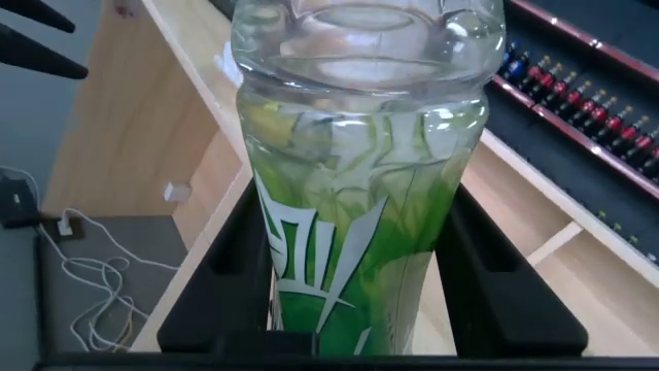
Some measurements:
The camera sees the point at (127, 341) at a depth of 113 cm.
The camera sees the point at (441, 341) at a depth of 45 cm.
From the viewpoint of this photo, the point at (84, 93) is 102 cm away.
